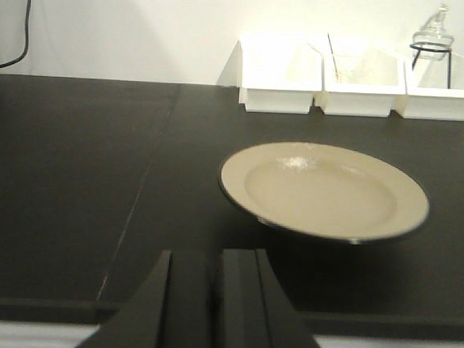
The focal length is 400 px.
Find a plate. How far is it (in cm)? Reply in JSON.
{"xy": [319, 190], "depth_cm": 47.5}
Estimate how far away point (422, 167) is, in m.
0.606
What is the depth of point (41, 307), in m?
0.335
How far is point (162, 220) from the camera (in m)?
0.450
